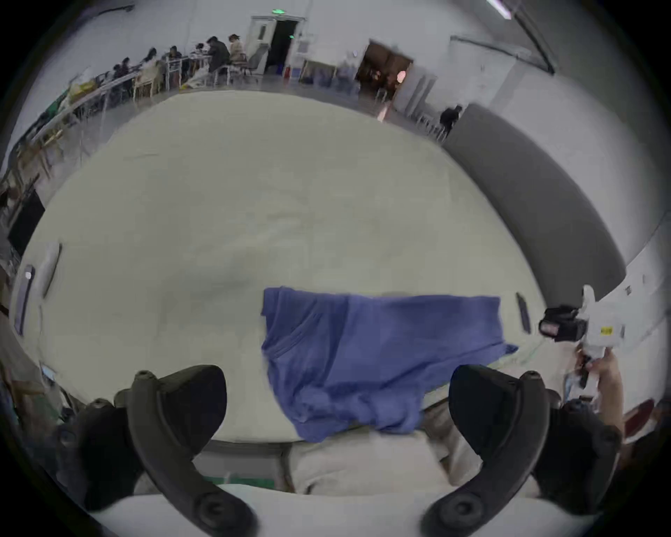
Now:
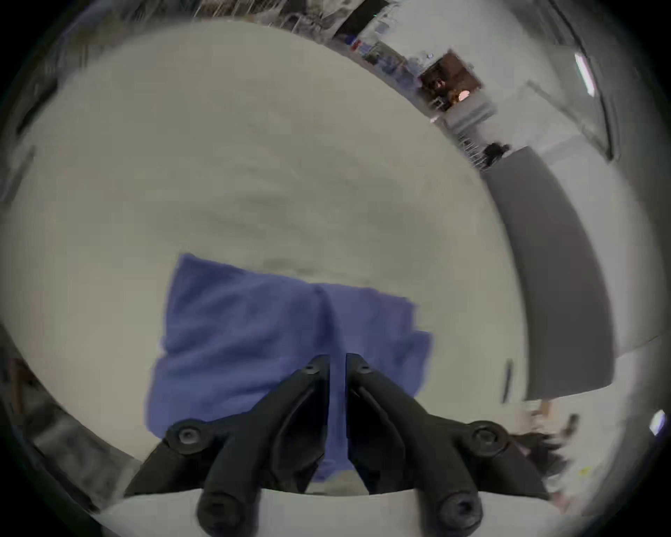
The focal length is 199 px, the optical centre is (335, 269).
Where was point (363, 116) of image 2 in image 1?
[330, 141]
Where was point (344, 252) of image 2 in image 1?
[358, 243]
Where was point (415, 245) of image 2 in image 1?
[404, 224]
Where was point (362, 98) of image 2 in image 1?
[322, 124]
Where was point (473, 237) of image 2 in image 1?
[449, 203]
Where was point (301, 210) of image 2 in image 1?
[321, 225]
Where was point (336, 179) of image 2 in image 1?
[333, 198]
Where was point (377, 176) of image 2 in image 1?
[359, 185]
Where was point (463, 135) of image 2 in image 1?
[417, 113]
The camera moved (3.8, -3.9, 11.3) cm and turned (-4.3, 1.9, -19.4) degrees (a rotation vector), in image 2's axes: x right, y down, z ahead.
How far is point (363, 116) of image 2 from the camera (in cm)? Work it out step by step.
Match in image 1: (330, 141)
Lens distortion: too large to triangulate
Estimated depth: about 44.0 cm
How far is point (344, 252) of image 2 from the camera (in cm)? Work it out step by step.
Match in image 1: (358, 243)
Lens distortion: small
Without the rotation = (358, 243) rotated by (4.3, -1.9, 19.4) degrees = (362, 236)
Parallax in x = 362 - 344 = 18 px
Pixels from centre = 362 - 335 = 27 px
Depth = (focal length * move right - pixels from centre * move ahead) / parallax = (199 * 3.8 - 27 * 11.3) / 18 = (756.2 - 305.1) / 18 = 451.1 / 18 = 25.1 cm
